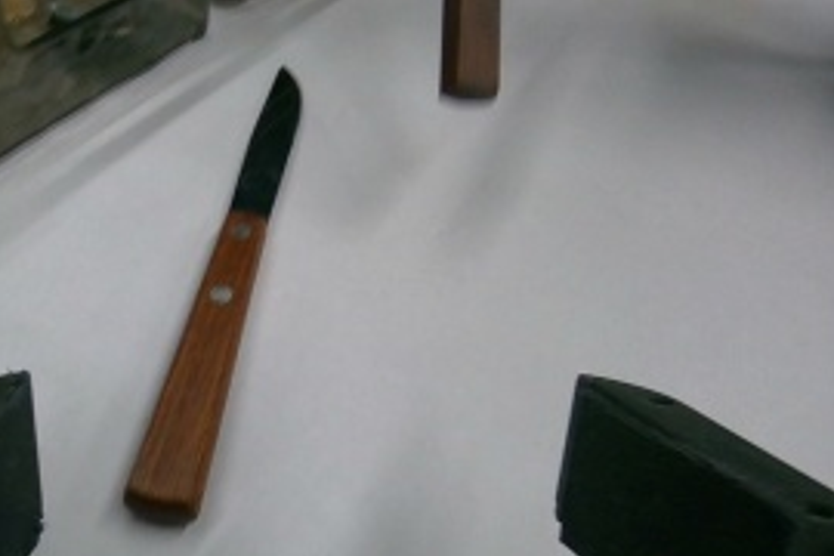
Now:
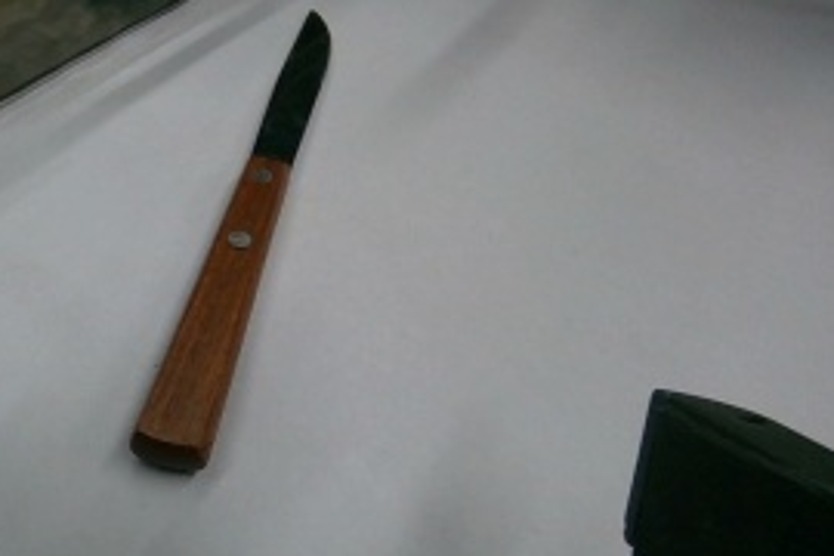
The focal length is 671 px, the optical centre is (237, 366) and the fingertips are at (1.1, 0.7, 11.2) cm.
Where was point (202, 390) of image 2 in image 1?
[190, 445]
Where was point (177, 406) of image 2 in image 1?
[167, 461]
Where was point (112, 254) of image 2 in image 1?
[99, 313]
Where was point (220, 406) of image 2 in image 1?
[208, 459]
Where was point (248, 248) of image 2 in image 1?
[230, 303]
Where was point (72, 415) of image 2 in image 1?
[67, 474]
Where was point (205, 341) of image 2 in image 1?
[191, 396]
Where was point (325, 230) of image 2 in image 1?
[303, 281]
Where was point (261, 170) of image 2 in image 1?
[240, 226]
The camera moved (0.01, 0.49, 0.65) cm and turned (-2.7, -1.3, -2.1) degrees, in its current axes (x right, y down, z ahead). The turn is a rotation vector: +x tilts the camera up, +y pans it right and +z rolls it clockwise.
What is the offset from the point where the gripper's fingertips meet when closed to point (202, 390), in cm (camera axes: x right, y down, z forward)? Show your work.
Match in image 1: (190, 445)
Lens distortion: small
Corrected for the turn = (190, 445) rotated by (2.7, 1.3, 2.1) degrees = (203, 412)
Parallax in y = 412 - 390 = 22 px
Pixels from centre = 412 - 366 = 46 px
Depth = (focal length × move down - pixels from centre × move ahead) / parallax = (671 × 0.49 - 46 × 0.65) / 22 = (328.79 - 29.9) / 22 = 298.89 / 22 = 13.6 cm
Right of the camera = (x - centre x) × depth / focal length = (202 - 237) × 13.6 / 671 = -0.7 cm
Down from the camera = (y - centre y) × depth / focal length = (390 - 366) × 13.6 / 671 = 0.5 cm
Offset = (right, down, depth) - fingertips = (-0.7, 0.5, 13.6) - (1.1, 0.7, 11.2) = (-1.8, -0.2, 2.4) cm
Between the fingers? no
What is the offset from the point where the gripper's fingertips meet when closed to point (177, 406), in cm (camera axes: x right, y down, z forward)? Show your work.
Match in image 1: (167, 461)
Lens distortion: small
Corrected for the turn = (167, 461) rotated by (2.7, 1.3, 2.1) degrees = (180, 426)
Parallax in y = 426 - 406 = 20 px
Pixels from centre = 426 - 366 = 60 px
Depth = (focal length × move down - pixels from centre × move ahead) / parallax = (671 × 0.49 - 60 × 0.65) / 20 = (328.79 - 39) / 20 = 289.79 / 20 = 14.5 cm
Right of the camera = (x - centre x) × depth / focal length = (177 - 237) × 14.5 / 671 = -1.3 cm
Down from the camera = (y - centre y) × depth / focal length = (406 - 366) × 14.5 / 671 = 0.9 cm
Offset = (right, down, depth) - fingertips = (-1.3, 0.9, 14.5) - (1.1, 0.7, 11.2) = (-2.4, 0.2, 3.3) cm
Between the fingers? no
